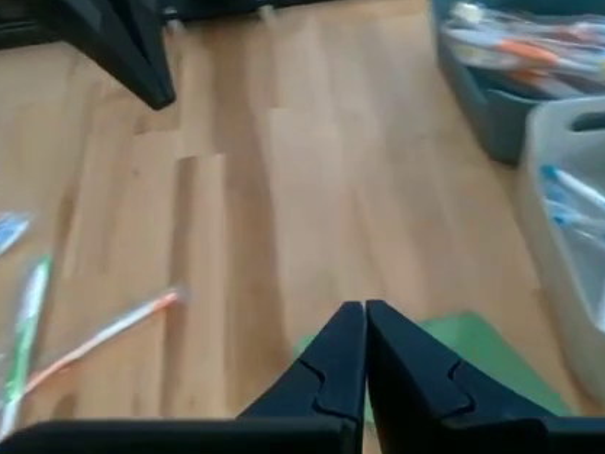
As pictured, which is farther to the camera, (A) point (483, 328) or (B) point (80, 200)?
(B) point (80, 200)

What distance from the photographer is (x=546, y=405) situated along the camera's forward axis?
26.4 centimetres

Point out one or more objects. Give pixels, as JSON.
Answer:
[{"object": "cloth", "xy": [489, 360]}]

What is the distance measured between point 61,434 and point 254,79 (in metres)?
0.49

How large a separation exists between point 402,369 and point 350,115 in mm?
398

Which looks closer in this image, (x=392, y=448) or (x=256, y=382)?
(x=392, y=448)

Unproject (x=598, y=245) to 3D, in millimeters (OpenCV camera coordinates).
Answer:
(204, 13, 311)

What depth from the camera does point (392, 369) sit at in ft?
0.24

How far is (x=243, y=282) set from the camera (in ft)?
1.17

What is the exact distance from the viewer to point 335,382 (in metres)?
0.07

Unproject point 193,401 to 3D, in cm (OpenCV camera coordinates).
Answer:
(-7.1, 11.5, 30.9)

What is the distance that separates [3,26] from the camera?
574 mm

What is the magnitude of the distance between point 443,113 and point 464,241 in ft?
0.46

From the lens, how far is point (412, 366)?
0.07 metres

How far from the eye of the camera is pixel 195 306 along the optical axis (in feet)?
1.14

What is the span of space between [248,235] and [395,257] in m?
0.12

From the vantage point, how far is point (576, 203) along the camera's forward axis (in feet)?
1.06
